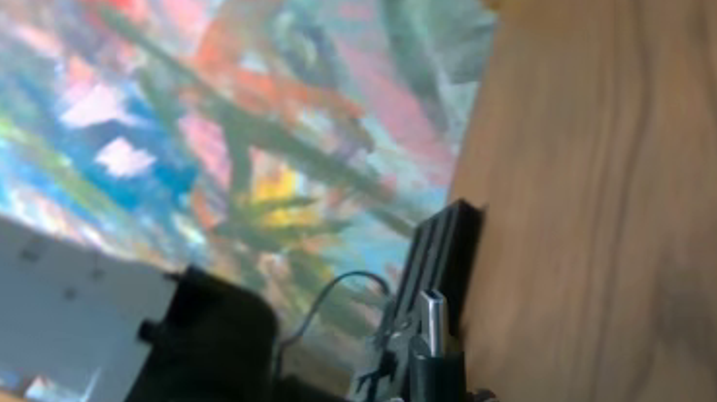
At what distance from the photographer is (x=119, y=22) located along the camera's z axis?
100.7cm

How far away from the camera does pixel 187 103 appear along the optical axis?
3.629 feet

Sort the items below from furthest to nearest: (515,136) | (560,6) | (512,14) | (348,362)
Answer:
(348,362), (512,14), (560,6), (515,136)

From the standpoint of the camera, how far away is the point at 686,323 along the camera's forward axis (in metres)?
0.26

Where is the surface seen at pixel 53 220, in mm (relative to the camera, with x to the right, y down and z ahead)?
(-734, 48, 1605)

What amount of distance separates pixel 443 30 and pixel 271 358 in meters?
0.59

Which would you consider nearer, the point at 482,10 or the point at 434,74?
the point at 482,10

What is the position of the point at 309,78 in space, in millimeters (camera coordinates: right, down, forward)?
(-70, -184, 968)

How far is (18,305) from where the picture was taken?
0.978 feet

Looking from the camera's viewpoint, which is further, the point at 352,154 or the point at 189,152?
the point at 189,152

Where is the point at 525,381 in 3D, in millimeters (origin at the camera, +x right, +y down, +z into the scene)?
(89, 96, 327)

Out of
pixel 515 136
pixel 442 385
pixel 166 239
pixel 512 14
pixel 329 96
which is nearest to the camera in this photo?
pixel 442 385

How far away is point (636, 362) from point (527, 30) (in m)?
0.42

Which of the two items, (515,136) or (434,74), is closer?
(515,136)

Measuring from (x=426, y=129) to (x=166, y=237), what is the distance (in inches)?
30.89

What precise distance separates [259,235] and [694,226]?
1.14m

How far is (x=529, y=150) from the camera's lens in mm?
473

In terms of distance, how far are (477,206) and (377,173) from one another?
59.2 cm

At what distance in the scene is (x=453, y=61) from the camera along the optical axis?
85.1 cm

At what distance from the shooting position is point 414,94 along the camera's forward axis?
0.92 meters

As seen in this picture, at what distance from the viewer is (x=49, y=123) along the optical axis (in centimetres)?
128.2

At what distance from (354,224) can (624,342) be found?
3.104 ft

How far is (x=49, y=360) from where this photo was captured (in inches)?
11.63
